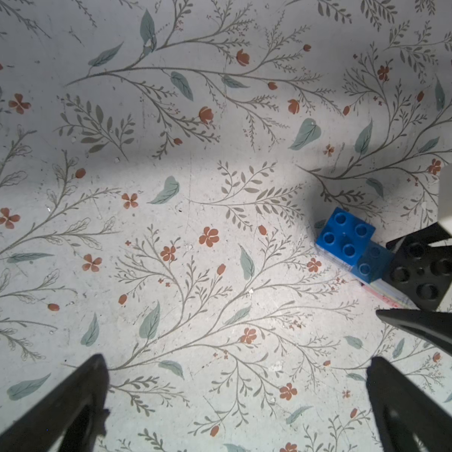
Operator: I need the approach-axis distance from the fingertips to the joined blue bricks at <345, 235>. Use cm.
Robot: Approx. 10.0 centimetres.
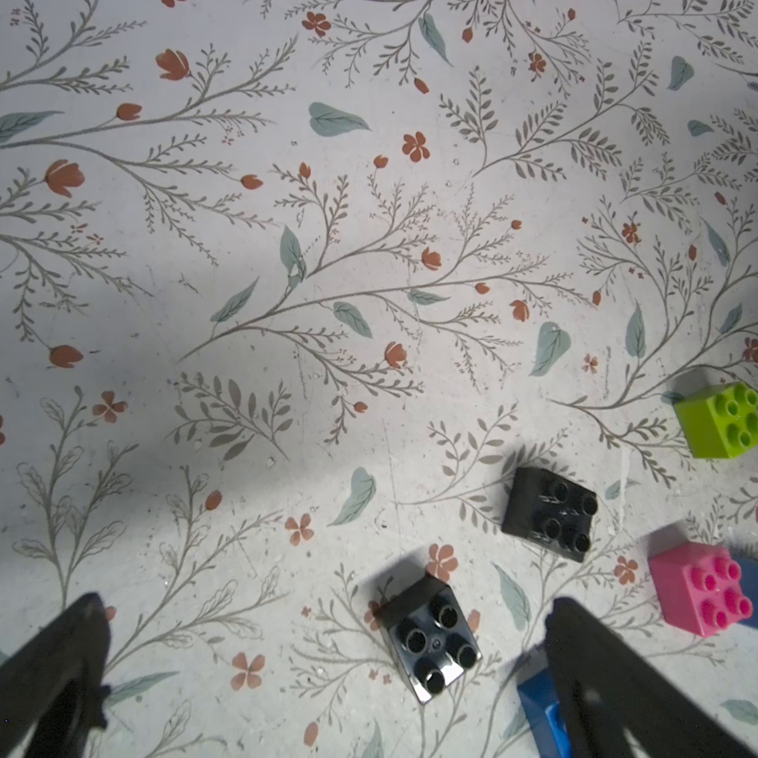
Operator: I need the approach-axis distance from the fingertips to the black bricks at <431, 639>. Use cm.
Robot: Approx. 4.6 centimetres.
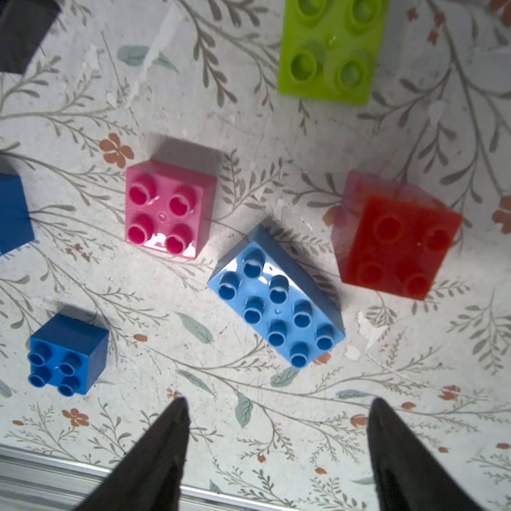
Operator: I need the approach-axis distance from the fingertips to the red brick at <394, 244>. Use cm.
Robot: Approx. 2.2 centimetres.
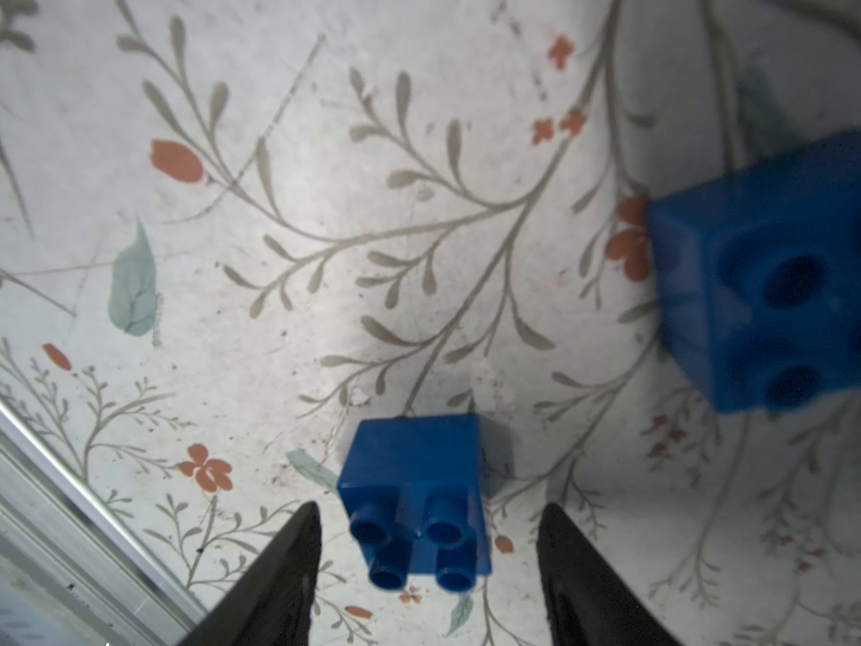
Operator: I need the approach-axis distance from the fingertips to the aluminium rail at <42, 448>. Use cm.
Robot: Approx. 2.4 centimetres.
